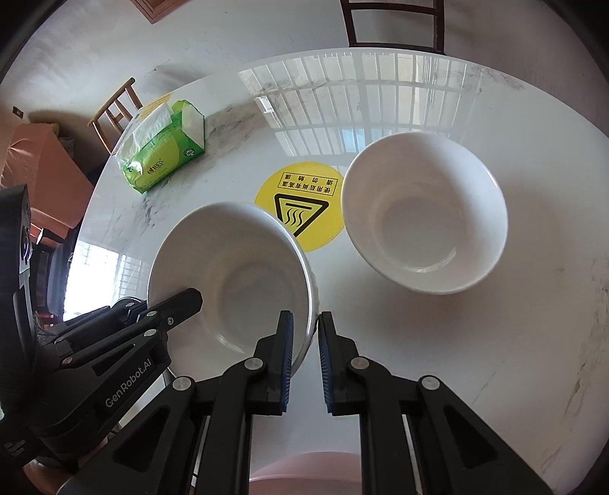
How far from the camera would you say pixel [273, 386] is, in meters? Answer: Roughly 0.071m.
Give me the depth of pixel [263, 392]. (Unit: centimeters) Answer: 6.8cm.
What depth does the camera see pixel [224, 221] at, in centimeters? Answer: It's roughly 14.4cm from the lens.
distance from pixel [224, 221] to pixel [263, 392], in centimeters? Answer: That's roughly 10.9cm.
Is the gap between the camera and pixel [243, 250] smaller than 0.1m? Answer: No.
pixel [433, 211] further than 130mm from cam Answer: Yes.
